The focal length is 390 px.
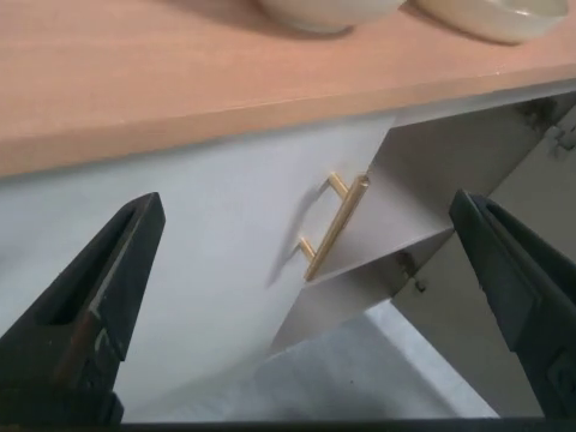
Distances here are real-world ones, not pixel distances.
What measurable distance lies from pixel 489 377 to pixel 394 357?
23.3cm

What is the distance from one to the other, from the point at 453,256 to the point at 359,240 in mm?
236

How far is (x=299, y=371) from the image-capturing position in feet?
2.845

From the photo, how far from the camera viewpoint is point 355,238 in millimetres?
636

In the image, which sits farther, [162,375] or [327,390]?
[327,390]

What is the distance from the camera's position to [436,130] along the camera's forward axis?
732 mm

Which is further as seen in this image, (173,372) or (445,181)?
(445,181)

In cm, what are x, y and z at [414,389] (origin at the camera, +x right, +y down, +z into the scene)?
(30.5, 41.9, 93.6)

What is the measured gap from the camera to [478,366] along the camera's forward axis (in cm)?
78.9

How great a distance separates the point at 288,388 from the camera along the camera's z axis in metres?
0.840

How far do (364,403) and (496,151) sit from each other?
1.983ft

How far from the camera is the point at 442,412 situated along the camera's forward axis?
0.936 meters

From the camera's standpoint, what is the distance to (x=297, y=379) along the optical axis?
85.6 cm

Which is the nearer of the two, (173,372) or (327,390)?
(173,372)

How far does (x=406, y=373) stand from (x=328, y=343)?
0.694 ft

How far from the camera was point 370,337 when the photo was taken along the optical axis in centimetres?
96.9

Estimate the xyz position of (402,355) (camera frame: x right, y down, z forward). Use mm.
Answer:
(286, 350, 974)
